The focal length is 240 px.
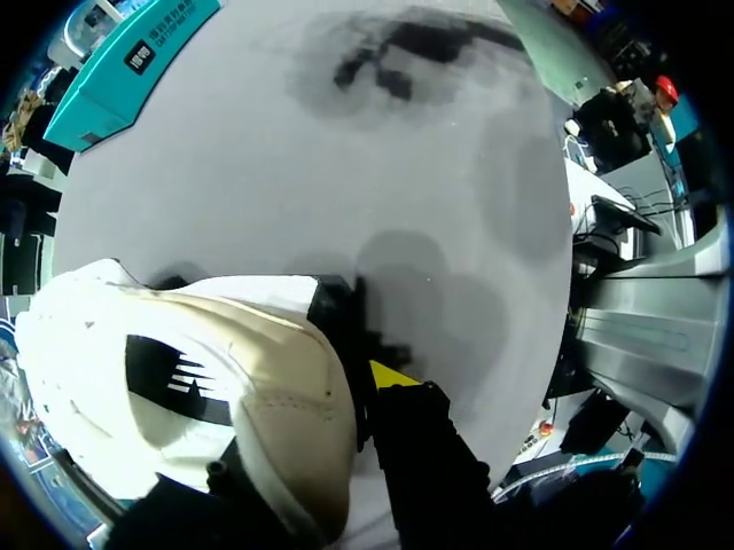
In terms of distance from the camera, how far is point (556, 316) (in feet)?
0.613

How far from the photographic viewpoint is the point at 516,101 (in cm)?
18.8

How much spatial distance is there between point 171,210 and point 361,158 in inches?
8.11

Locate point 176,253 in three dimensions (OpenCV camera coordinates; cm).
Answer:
(-18.6, -2.1, 19.7)

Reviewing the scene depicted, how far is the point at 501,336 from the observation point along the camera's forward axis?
0.619 feet

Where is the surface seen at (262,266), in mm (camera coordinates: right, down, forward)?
(-81, -7, 195)

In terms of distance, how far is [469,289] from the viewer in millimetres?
190

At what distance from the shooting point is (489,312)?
189 mm

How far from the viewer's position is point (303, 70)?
19.5 centimetres

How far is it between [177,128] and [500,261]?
39.3 centimetres

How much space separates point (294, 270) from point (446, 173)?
0.156 meters

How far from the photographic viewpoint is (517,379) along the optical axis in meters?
0.188

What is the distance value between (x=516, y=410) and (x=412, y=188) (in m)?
0.251

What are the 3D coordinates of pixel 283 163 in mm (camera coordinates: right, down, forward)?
(-66, -100, 194)

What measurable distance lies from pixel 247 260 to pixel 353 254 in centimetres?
9.3

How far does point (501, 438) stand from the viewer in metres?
0.187

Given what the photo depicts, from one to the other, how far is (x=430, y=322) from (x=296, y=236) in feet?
0.430

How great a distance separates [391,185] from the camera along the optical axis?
19.2cm
